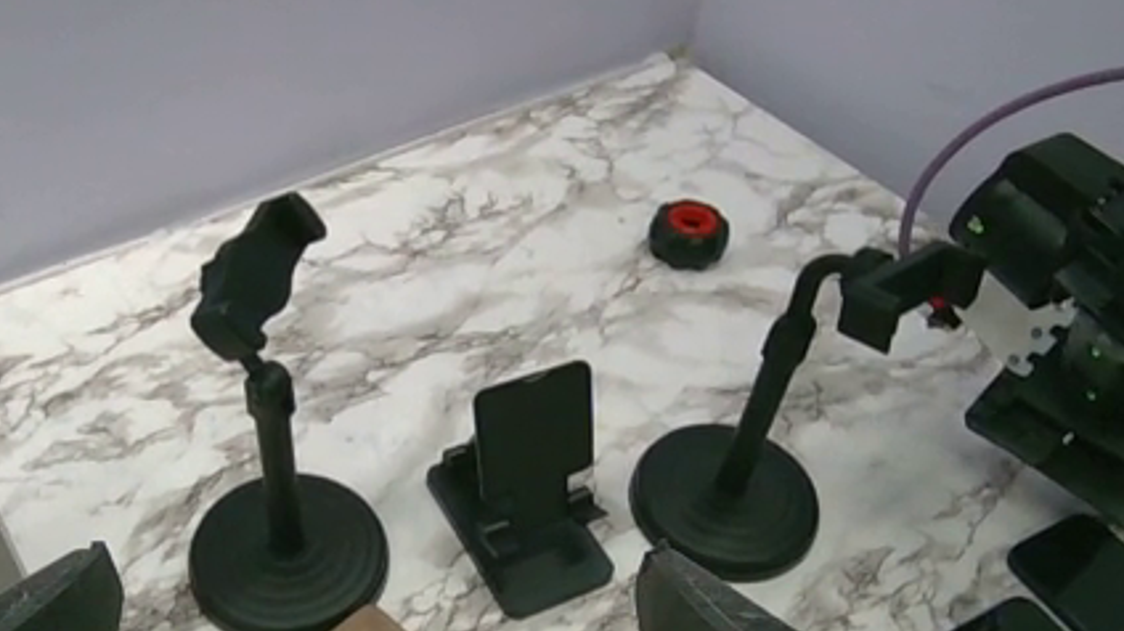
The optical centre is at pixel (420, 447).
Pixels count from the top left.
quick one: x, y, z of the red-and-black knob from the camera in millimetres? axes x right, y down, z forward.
(197, -157, 763)

